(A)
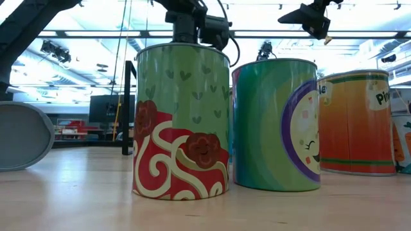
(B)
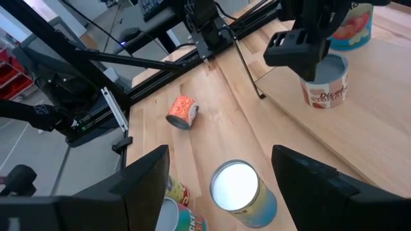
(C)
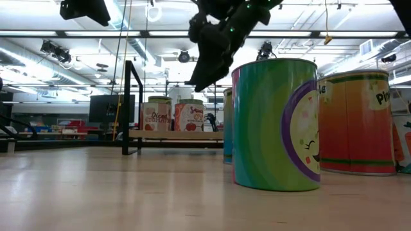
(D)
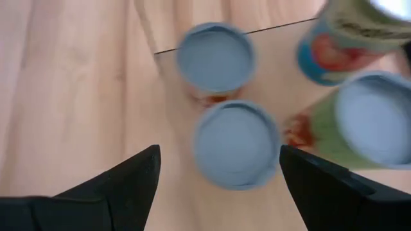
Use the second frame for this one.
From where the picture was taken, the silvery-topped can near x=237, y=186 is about 26.6 centimetres away.
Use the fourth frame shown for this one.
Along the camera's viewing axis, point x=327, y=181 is 7.2 centimetres out.
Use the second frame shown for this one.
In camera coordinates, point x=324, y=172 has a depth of 7.3 centimetres.
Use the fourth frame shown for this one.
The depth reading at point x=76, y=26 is 28.9 centimetres.
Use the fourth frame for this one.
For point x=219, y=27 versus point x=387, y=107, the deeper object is point x=219, y=27.
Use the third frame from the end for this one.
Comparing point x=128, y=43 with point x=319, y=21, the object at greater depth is point x=128, y=43.
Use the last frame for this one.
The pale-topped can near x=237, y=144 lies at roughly 15.1 centimetres from the camera.
